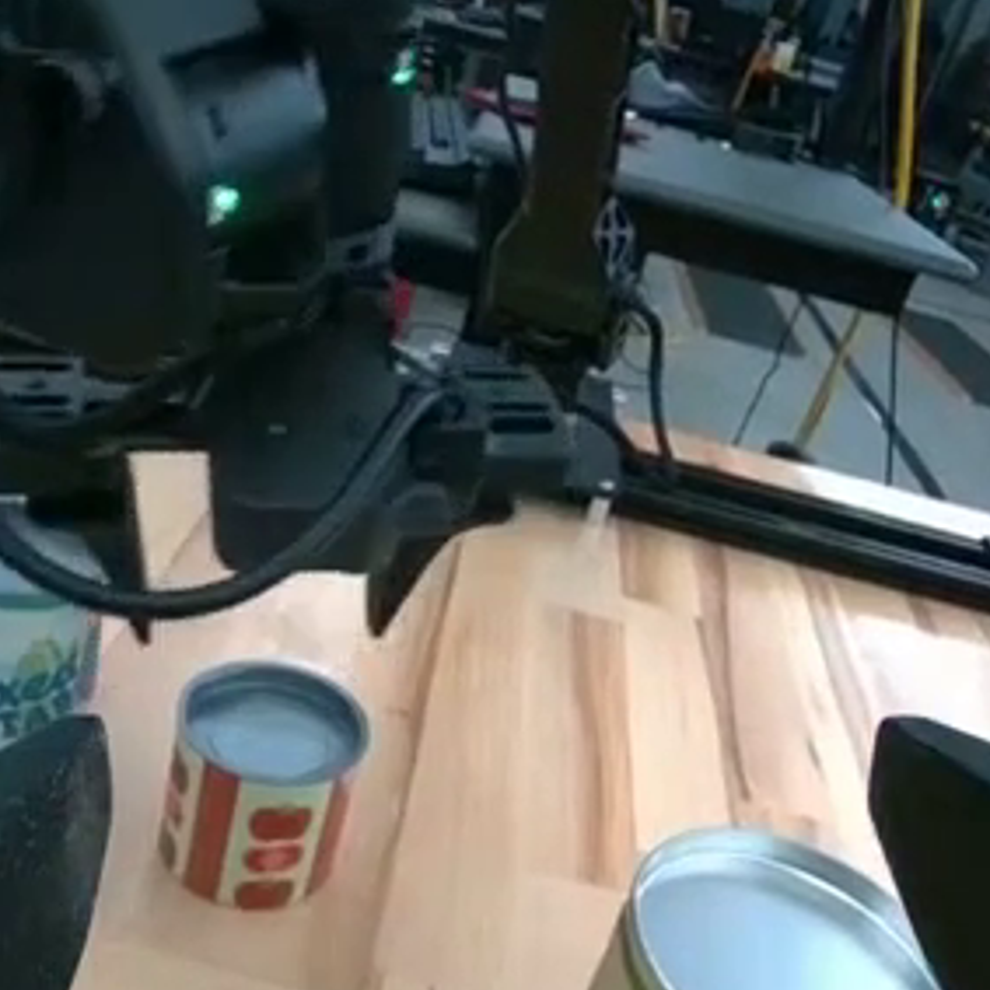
Imagine sliding the teal-sided can at pixel <8, 641> to where the carrot-label can at pixel <274, 729> is: how far left/right, up/down and forward/back does it go, by the camera's axes? Answer: 8.9 centimetres to the right; 3.0 centimetres down; 0.4 centimetres forward
is a 3 centimetres opening between the fingers too small for the carrot-label can at pixel <274, 729>? (Y/N) Answer: Y
